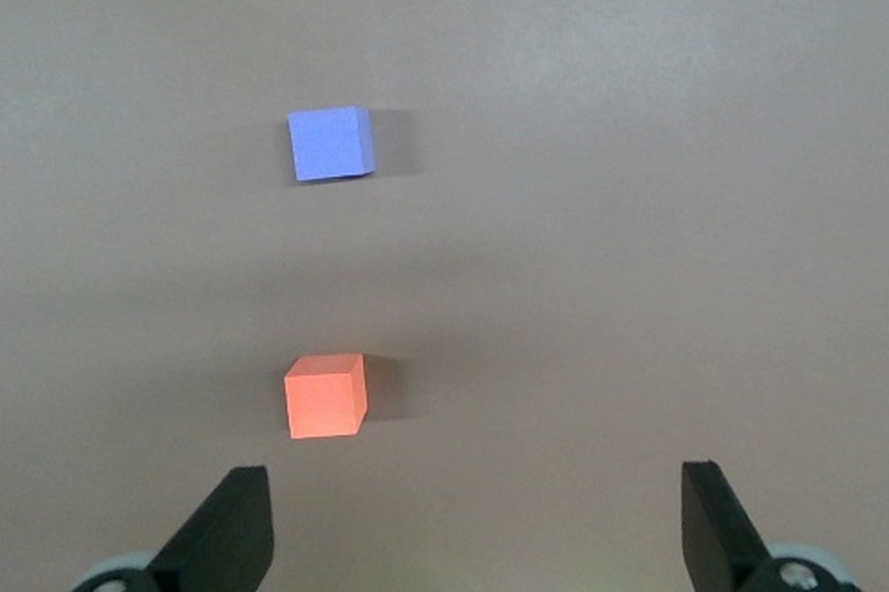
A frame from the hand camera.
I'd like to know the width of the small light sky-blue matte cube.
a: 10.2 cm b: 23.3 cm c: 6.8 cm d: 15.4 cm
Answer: c
